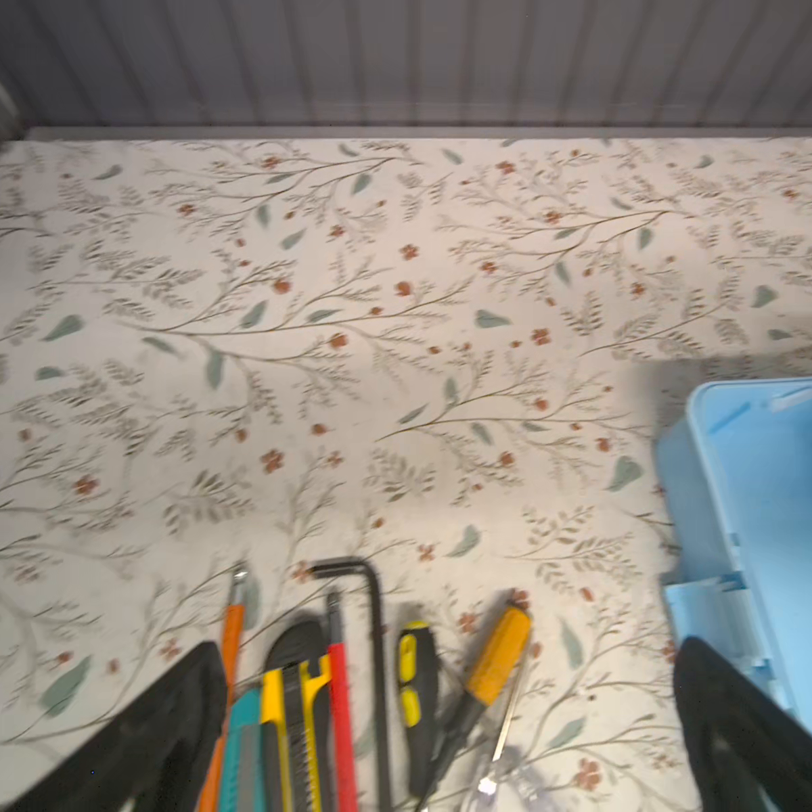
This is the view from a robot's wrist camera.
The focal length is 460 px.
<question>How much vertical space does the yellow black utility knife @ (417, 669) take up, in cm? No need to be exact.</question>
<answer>2</answer>
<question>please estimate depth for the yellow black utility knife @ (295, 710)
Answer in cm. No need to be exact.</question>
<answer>26</answer>
